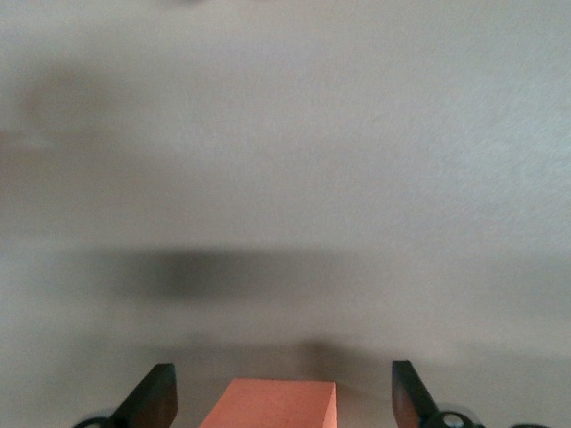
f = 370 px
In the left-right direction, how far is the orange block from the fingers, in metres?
0.011 metres left.

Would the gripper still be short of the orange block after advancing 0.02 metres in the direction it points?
No.

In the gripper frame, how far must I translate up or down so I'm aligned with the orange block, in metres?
0.030 metres down.

